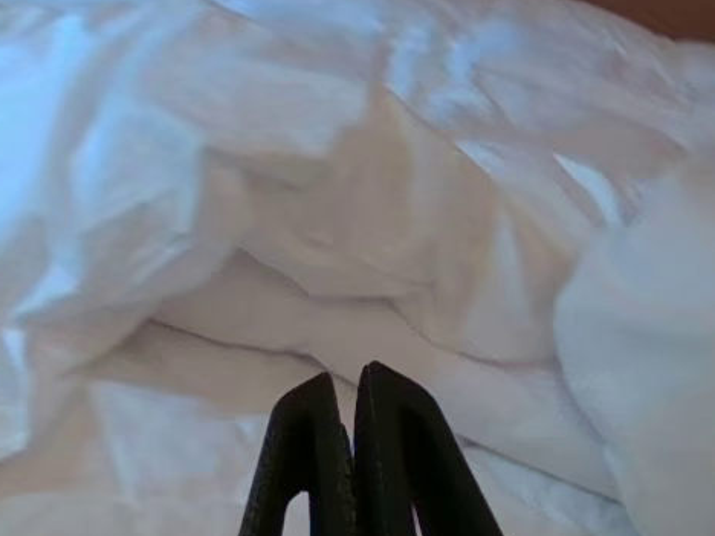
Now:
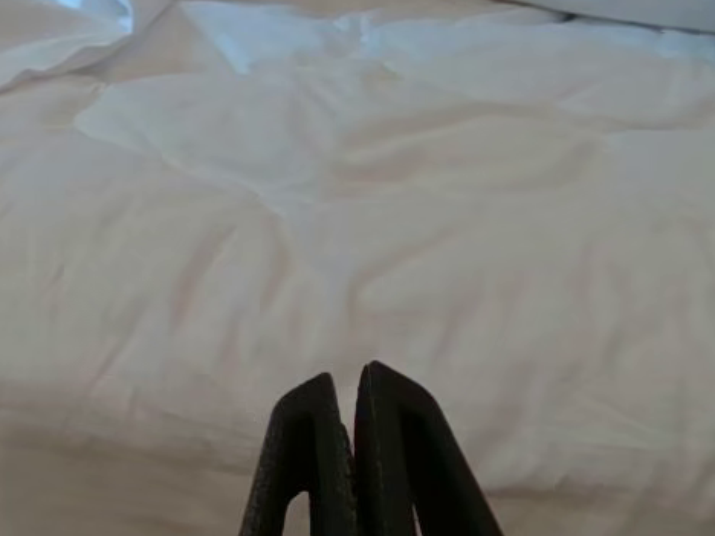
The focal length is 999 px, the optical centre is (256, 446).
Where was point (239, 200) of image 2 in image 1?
out of view
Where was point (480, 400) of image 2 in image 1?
out of view
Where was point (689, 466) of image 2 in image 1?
out of view
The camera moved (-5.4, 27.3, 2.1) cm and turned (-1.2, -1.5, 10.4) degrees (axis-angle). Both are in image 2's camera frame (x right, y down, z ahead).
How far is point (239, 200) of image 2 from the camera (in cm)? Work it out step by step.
Match in image 1: out of view, so can't triangulate
Depth ≈ 49.9 cm
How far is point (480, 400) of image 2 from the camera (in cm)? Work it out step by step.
Match in image 1: out of view, so can't triangulate
Depth ≈ 42.3 cm
